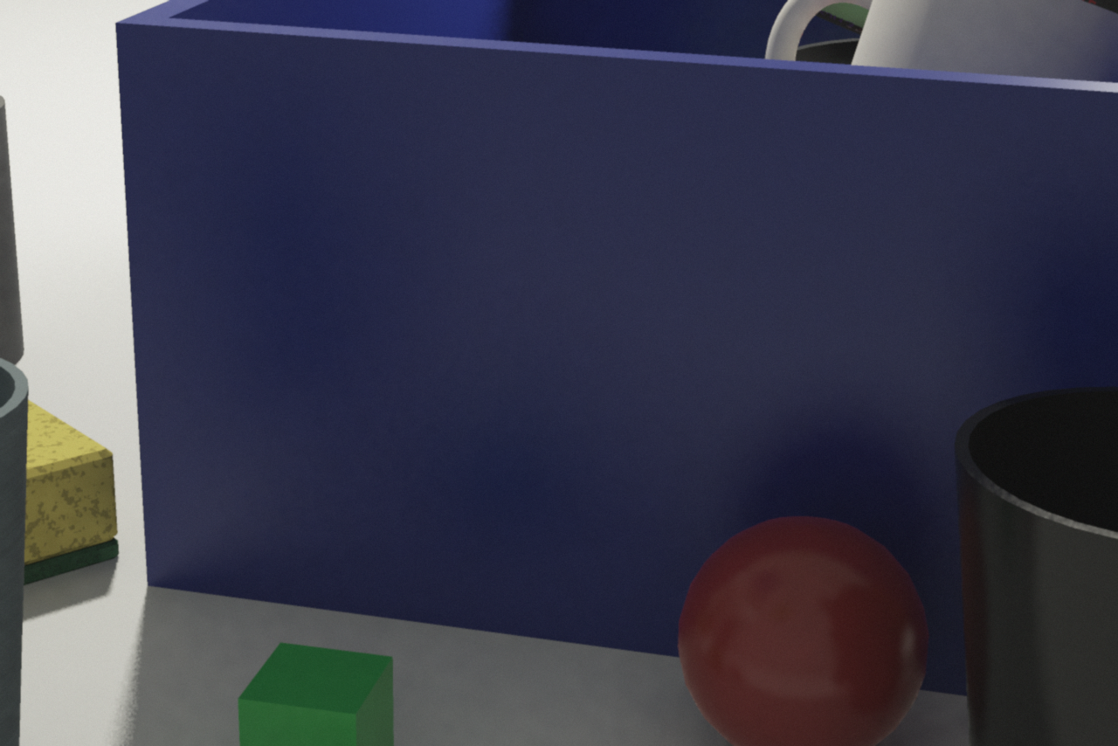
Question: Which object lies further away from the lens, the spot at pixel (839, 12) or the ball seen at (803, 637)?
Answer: The spot at pixel (839, 12)

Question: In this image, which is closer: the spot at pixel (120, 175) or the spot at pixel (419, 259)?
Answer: The spot at pixel (419, 259)

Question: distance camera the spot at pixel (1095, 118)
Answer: Roughly 510 mm

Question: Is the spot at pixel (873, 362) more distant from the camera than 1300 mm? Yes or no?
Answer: No

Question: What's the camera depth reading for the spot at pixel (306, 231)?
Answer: Roughly 573 mm

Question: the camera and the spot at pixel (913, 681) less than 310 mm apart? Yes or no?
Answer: No

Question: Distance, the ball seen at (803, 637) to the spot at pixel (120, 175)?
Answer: Roughly 650 mm

